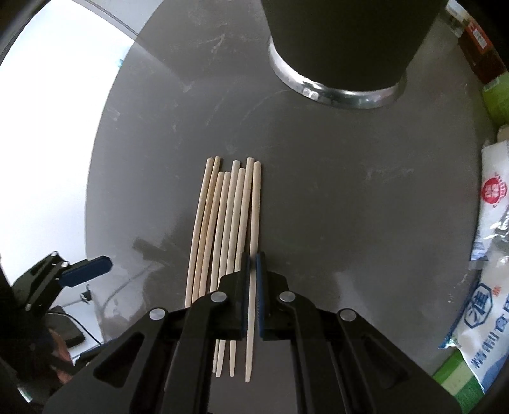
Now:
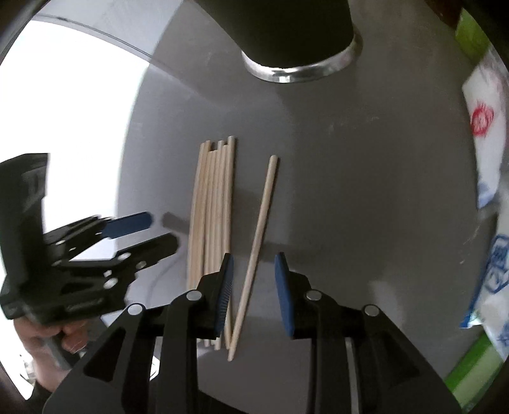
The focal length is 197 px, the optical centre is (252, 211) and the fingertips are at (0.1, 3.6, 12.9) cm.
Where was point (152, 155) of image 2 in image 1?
[135, 159]
